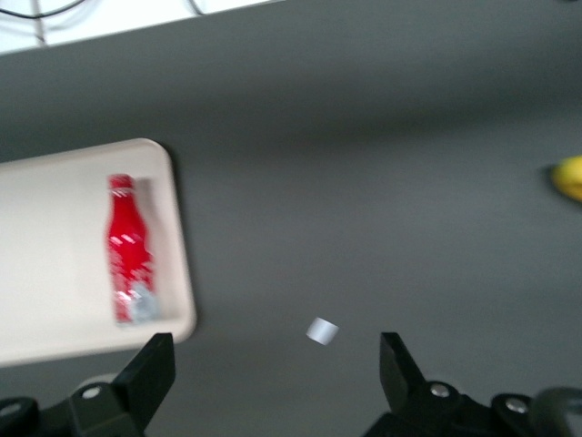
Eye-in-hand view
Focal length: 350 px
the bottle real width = 48 millimetres
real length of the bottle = 195 millimetres
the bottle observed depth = 436 millimetres
